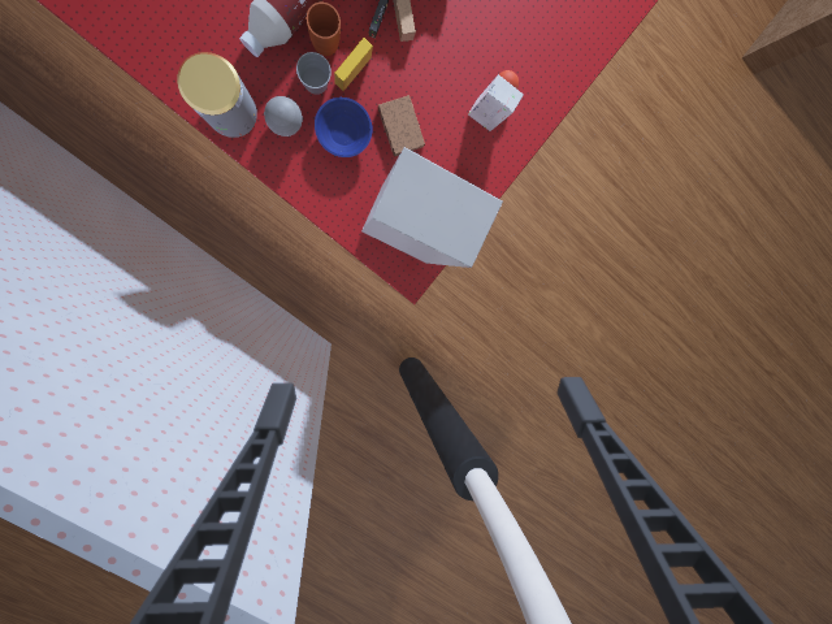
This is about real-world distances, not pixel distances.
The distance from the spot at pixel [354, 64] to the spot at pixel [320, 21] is 8 cm.
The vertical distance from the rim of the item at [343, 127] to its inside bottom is 2 cm.
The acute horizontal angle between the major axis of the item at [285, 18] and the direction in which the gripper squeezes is 49 deg.
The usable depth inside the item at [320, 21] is 6 cm.
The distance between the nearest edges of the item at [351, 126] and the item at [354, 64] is 2 cm.
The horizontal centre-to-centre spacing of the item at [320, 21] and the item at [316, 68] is 6 cm.
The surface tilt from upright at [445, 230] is 90 deg.
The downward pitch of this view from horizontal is 77 deg.
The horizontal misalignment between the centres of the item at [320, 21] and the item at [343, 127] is 13 cm.
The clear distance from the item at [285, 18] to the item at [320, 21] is 1 cm.
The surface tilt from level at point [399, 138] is 0 deg.
